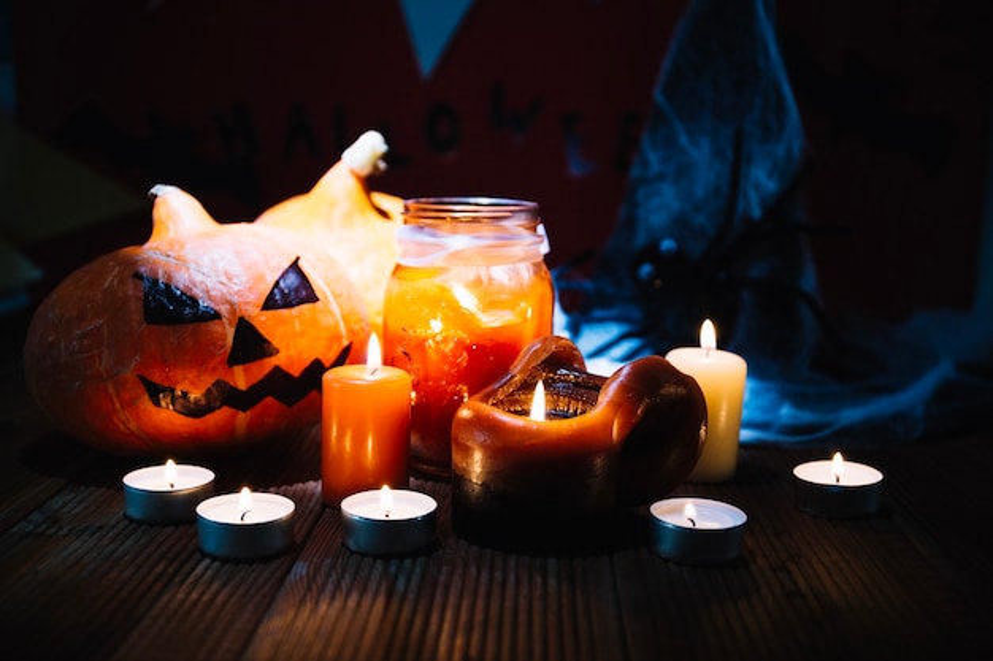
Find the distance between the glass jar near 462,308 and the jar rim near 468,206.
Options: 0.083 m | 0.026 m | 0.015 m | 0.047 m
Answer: 0.047 m
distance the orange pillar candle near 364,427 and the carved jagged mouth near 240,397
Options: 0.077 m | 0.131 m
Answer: 0.077 m
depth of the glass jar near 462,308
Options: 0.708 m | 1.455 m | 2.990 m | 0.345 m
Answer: 0.708 m
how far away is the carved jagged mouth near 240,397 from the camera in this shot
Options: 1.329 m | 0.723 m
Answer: 0.723 m
